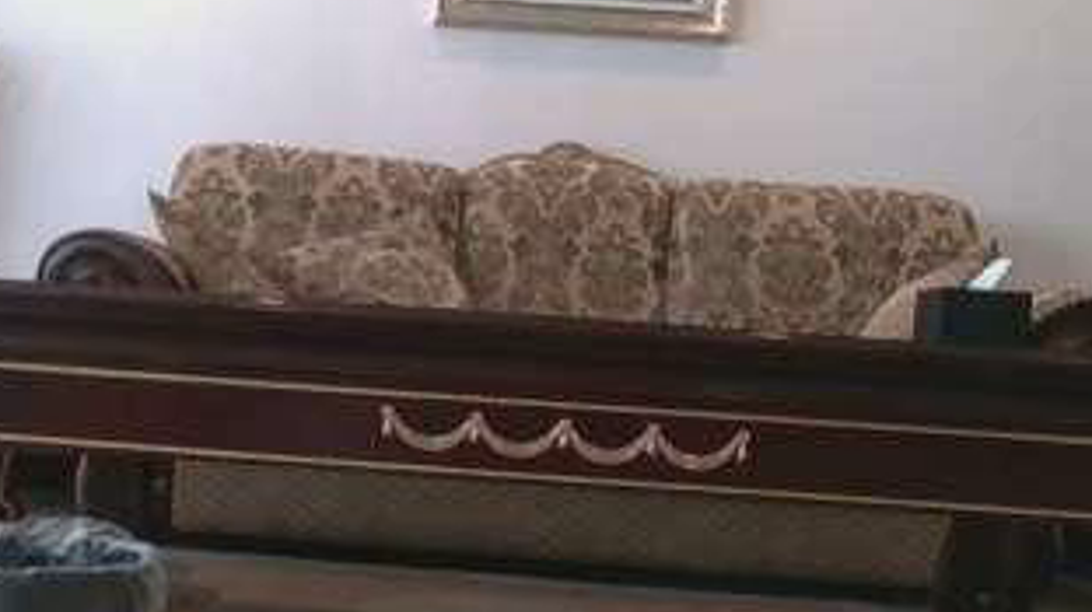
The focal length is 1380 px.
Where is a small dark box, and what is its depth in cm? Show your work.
Location: (950, 312)
Edges: (915, 314), (1030, 320)
Span in pixels = sqrt((1030 - 915)^2 + (320 - 314)^2) = 115 px
Physical span ≈ 14.3 cm
Depth = focal length * physical span / span in pixels = 1380 * 14.3 / 115 = 171.6 cm
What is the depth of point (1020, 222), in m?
3.651
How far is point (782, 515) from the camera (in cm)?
270.3
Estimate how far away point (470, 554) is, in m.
2.870
